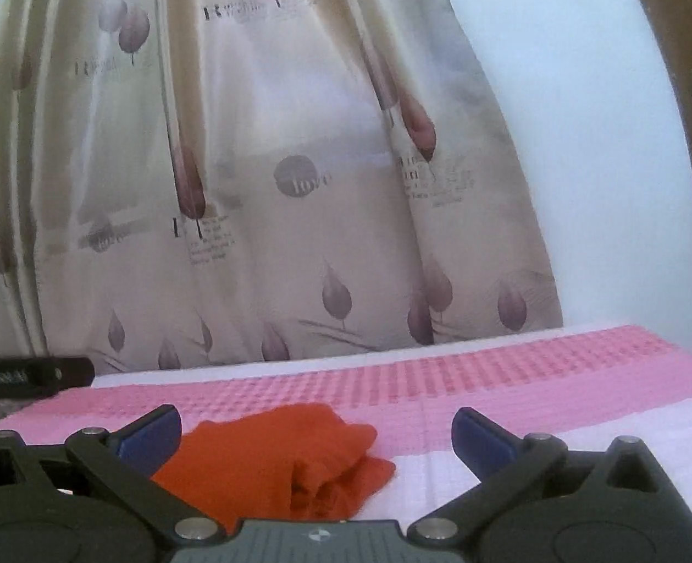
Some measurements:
Length of the straight line joining the spot at pixel (184, 31) and the spot at pixel (505, 67) in centimetres?
Answer:
62.6
For this image, determine the depth of the spot at pixel (504, 220). I need it in centimetres.
Answer:
66.0
please estimate depth for the spot at pixel (550, 6)
I need it in centimetres.
Answer:
61.0
